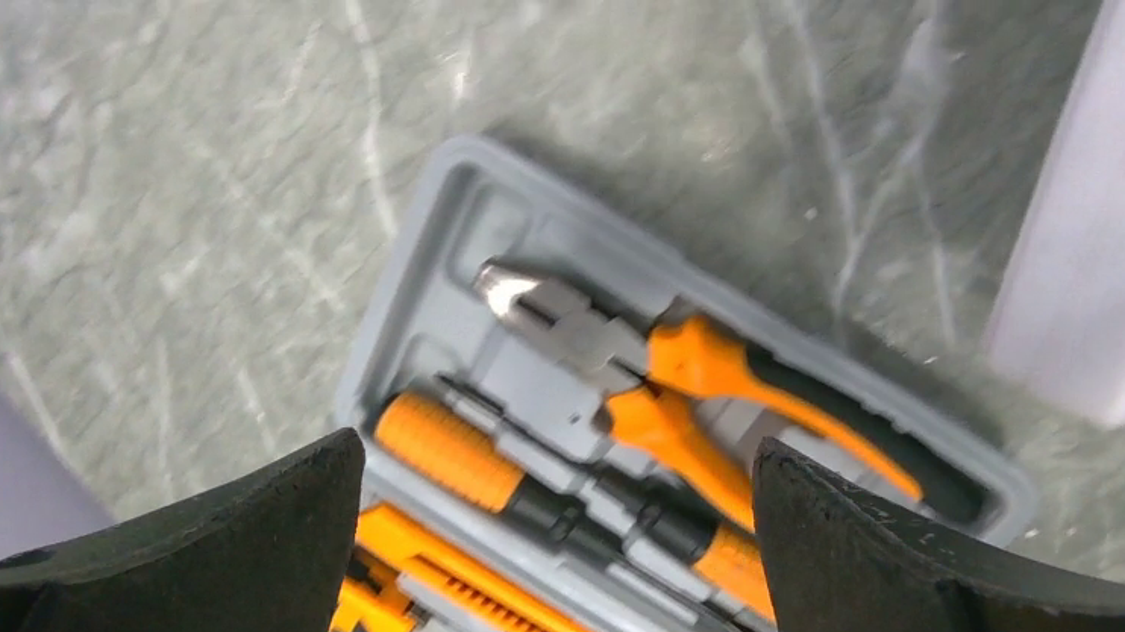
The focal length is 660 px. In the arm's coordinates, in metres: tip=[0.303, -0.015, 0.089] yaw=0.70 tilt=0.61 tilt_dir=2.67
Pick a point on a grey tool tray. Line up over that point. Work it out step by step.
Grey tool tray: at (493, 208)
Going straight down, the gripper lands at: (613, 368)
Gap right in the picture ≈ -0.042 m
Gap up in the picture ≈ 0.045 m
Picture right, in the arm's axes = (cos(yaw), sin(yaw)) = (cos(0.70), sin(0.70)) = (0.765, 0.644)
Picture up, in the arm's axes = (-sin(yaw), cos(yaw)) = (-0.644, 0.765)
Move = gap right * picture right + gap up * picture up = -0.042 * (0.765, 0.644) + 0.045 * (-0.644, 0.765) = (-0.061, 0.007) m
Target = tip + move = (0.303, -0.015) + (-0.061, 0.007) = (0.242, -0.008) m
Length of the move = sqrt((-0.061)^2 + 0.007^2) = 0.061 m
Already lined up (within 0.02 m)? 0.061 >= 0.02, so no
